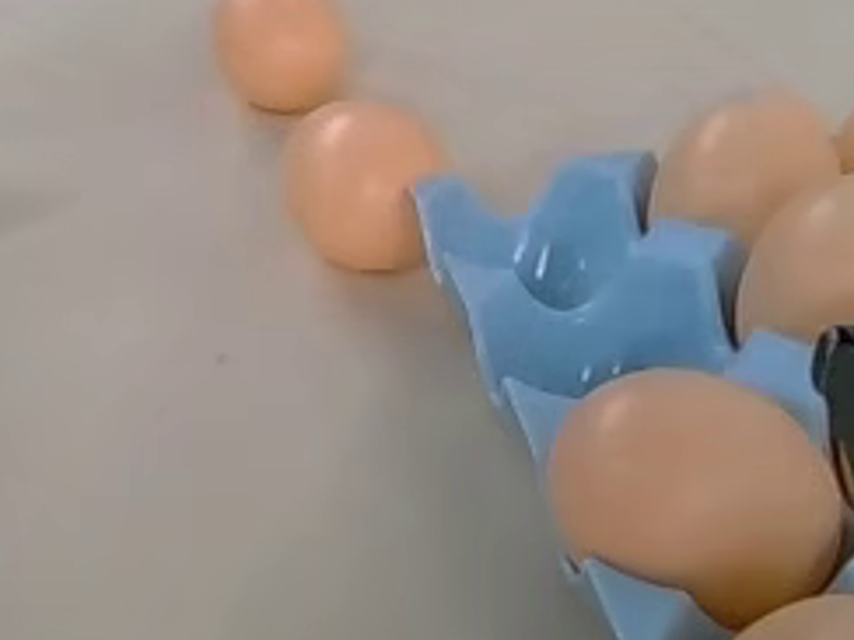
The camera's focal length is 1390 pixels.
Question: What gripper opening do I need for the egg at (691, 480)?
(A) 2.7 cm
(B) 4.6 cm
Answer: (B) 4.6 cm

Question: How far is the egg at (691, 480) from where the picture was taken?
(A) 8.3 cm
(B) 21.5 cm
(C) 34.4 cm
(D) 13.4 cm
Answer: (B) 21.5 cm

